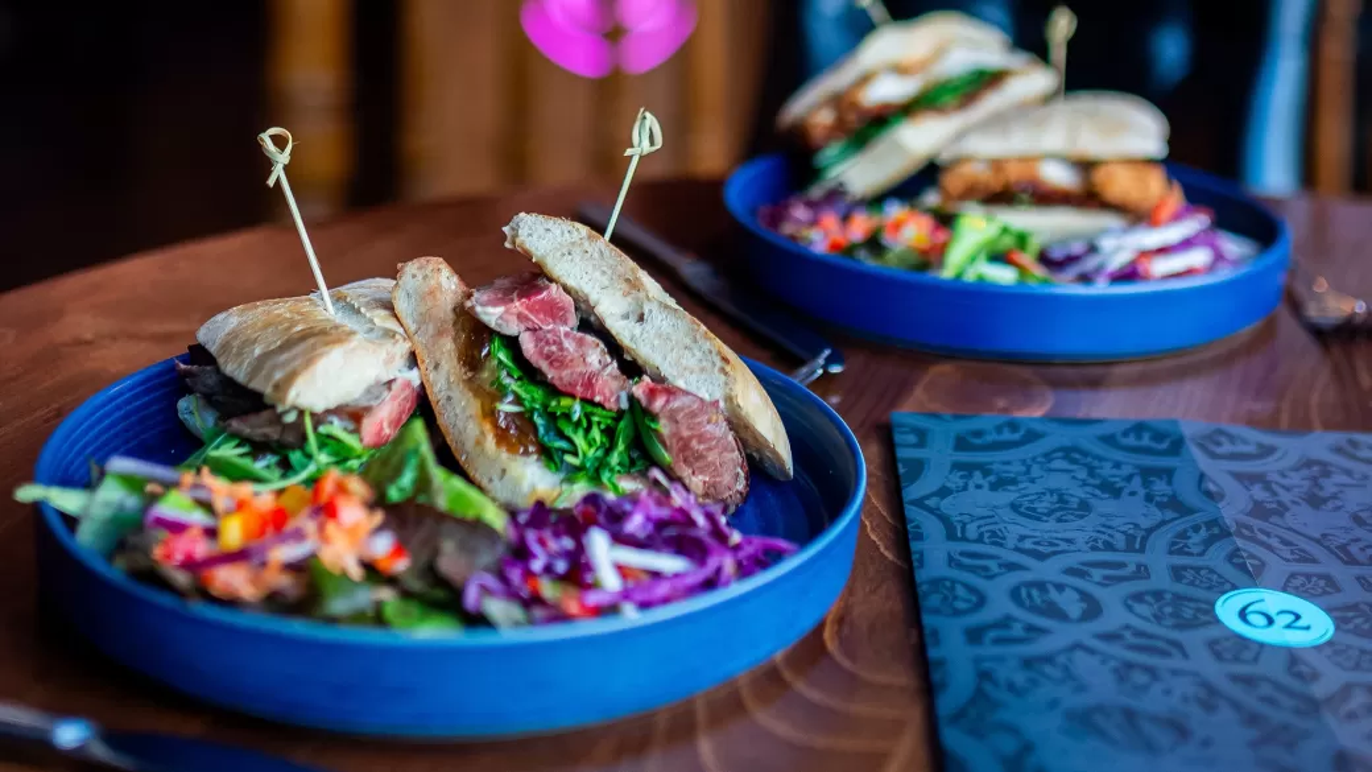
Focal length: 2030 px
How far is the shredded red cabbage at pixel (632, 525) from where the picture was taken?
61.6 centimetres.
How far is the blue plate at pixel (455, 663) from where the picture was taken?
54.4 centimetres.
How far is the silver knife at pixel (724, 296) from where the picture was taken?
89.4 centimetres.
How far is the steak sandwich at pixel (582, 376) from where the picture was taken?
69.3 centimetres.
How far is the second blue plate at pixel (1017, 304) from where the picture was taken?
83.7 centimetres.
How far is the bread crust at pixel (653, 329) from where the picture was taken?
71.5 centimetres.
